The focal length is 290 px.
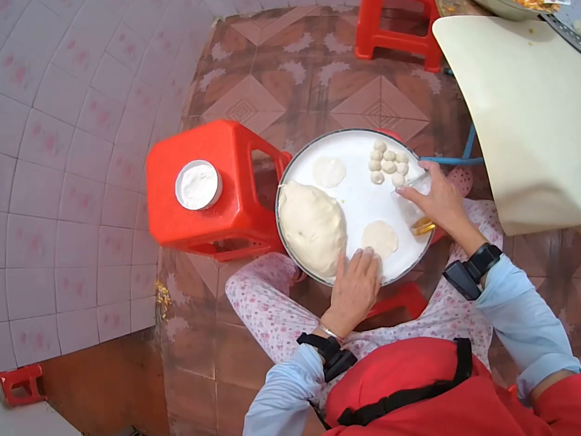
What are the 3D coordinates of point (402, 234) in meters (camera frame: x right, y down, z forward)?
(0.228, 0.032, 0.554)

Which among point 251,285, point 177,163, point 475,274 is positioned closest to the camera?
point 475,274

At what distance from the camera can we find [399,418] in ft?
0.863

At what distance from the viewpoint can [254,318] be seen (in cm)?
58.0

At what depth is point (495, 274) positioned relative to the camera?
330mm

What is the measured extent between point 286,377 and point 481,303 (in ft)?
1.024

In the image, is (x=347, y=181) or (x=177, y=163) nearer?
(x=347, y=181)

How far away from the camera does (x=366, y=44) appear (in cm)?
106.2

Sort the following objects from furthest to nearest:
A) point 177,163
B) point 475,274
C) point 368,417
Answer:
point 177,163, point 475,274, point 368,417

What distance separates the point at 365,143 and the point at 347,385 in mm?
477

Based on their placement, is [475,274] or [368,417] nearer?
[368,417]

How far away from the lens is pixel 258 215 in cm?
73.3

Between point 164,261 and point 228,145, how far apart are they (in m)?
0.761

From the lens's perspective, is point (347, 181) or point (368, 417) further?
point (347, 181)

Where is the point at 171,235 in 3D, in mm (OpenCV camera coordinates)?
(-303, 41, 686)

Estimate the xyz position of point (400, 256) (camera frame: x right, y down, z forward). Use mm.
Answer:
(223, 78, 550)

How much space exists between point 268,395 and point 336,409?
0.407ft

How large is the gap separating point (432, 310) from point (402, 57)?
113.0 centimetres

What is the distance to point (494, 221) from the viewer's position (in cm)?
50.7

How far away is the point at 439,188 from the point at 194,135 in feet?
1.935

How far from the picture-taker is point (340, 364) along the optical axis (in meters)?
0.432

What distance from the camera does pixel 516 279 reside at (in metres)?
0.305

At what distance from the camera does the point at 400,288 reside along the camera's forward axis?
3.169ft
